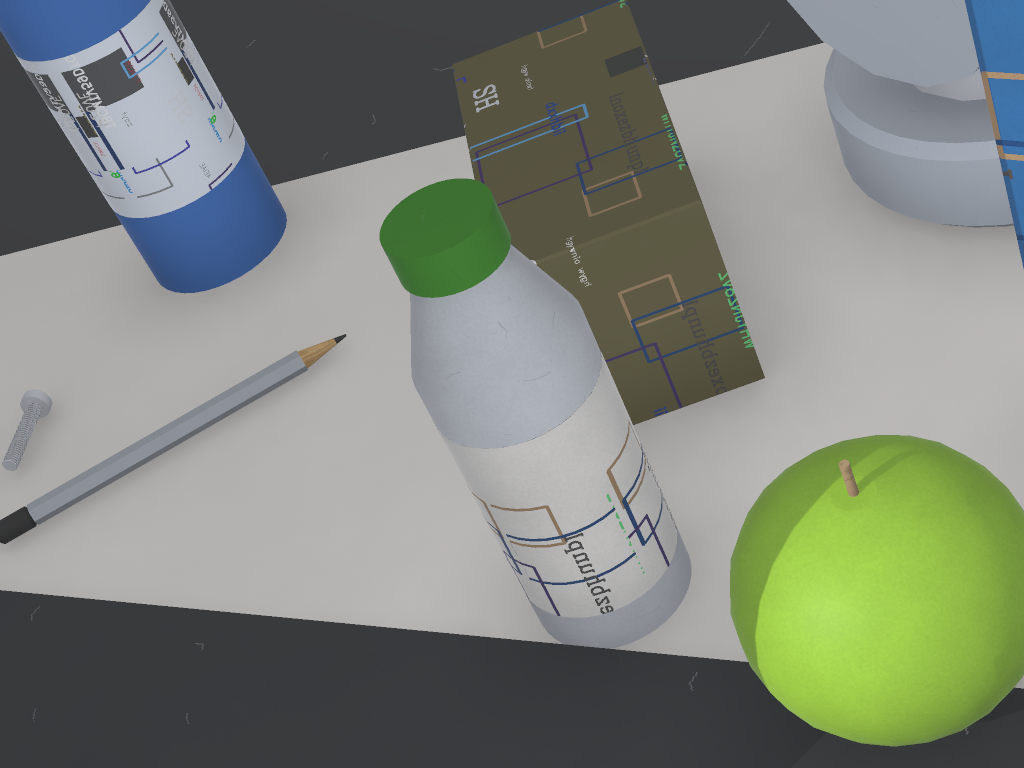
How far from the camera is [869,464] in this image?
42.8 centimetres

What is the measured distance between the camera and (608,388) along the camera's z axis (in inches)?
18.58

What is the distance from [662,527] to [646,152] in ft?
0.40

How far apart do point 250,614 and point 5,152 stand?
46.8 centimetres

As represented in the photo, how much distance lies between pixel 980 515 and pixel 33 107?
651mm

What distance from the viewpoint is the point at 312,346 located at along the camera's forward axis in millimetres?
657

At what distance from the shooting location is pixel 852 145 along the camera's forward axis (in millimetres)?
600

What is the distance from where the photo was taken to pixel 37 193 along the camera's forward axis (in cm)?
97.1

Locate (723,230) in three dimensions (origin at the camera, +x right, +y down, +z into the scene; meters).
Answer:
(0.075, -0.054, 0.633)

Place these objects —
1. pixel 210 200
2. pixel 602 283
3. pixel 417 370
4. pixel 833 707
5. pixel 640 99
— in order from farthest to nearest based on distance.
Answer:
pixel 210 200, pixel 640 99, pixel 602 283, pixel 417 370, pixel 833 707

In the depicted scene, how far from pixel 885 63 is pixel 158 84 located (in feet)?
0.88

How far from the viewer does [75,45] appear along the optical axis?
0.65 metres

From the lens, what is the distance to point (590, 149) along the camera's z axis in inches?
22.18

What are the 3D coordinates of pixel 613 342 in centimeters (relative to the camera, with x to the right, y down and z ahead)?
(3.1, -1.3, 55.3)

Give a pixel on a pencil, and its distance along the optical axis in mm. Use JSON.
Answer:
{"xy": [162, 440], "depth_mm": 648}

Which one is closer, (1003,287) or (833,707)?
(833,707)

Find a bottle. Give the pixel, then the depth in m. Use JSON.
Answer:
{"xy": [534, 421], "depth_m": 0.455}

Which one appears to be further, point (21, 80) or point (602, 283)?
point (21, 80)

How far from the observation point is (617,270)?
536 millimetres
